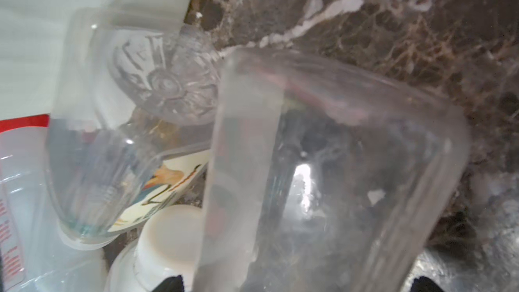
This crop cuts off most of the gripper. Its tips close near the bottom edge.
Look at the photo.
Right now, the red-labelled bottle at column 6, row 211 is 0.21 metres from the gripper tips.
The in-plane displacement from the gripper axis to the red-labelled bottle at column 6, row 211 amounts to 0.20 metres to the left and 0.03 metres down.
